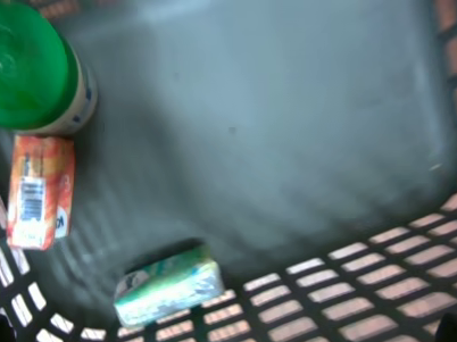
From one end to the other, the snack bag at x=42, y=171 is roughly 71 millimeters.
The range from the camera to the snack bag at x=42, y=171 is 234 millimeters.
